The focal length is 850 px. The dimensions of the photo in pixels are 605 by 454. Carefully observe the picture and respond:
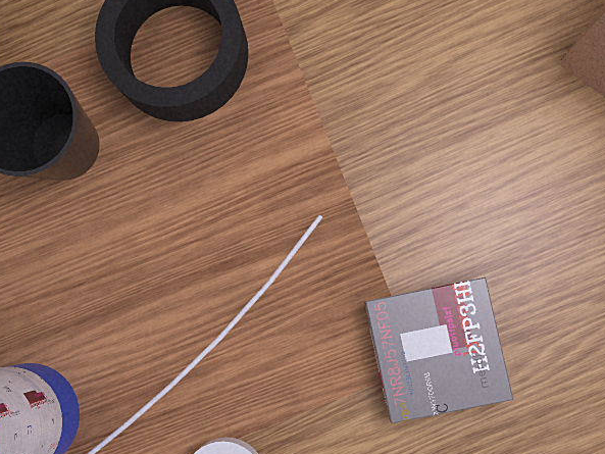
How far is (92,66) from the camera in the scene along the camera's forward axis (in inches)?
25.09

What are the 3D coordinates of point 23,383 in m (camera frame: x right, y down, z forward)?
(-0.179, 0.100, 0.542)

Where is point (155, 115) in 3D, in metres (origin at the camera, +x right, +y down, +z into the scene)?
(-0.108, -0.082, 0.622)

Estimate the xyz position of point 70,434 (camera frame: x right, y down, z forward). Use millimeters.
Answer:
(-164, 146, 597)

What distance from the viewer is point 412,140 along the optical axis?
62.6 centimetres

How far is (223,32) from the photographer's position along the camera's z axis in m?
0.586

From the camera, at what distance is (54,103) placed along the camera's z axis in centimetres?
60.9

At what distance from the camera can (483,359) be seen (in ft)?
1.897

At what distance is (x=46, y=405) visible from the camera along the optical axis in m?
0.550

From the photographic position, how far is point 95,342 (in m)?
0.617

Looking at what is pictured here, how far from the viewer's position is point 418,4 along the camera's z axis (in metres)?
0.635

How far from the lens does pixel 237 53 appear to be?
1.918 ft
